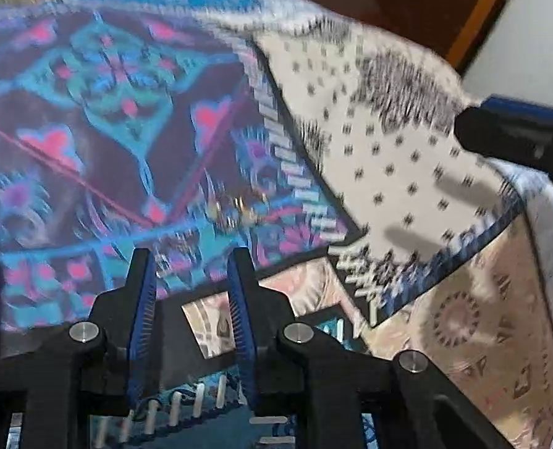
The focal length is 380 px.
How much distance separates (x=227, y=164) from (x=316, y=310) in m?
0.09

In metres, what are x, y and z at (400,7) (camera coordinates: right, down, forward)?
(0.731, -1.116, 1.744)

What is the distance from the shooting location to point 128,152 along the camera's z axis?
7.19 inches

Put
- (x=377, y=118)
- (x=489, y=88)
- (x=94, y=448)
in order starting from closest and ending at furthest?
(x=94, y=448)
(x=377, y=118)
(x=489, y=88)

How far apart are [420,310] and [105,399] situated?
16.1cm

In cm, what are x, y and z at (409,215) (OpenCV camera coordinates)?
(7.8, -0.3, 21.3)

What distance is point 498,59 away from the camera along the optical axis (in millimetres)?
953

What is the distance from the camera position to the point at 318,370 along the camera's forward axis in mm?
72

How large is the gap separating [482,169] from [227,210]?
161mm

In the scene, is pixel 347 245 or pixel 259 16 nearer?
pixel 347 245

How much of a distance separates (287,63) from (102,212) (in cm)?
16.9

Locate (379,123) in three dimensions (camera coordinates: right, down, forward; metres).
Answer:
(0.073, -0.067, 0.249)

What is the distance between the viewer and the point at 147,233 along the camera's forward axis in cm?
17.6

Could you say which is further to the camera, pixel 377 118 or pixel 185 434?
pixel 377 118

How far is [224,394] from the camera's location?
0.14 m

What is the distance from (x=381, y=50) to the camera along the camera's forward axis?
0.29 metres

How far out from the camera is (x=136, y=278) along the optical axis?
10.1 cm

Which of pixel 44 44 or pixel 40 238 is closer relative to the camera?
pixel 40 238

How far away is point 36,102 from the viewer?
0.17 m

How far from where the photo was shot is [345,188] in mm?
233

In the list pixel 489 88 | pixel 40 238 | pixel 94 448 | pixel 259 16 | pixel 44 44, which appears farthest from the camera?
pixel 489 88

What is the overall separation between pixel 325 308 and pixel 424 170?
10.6 cm

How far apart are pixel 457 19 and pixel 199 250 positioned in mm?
1868
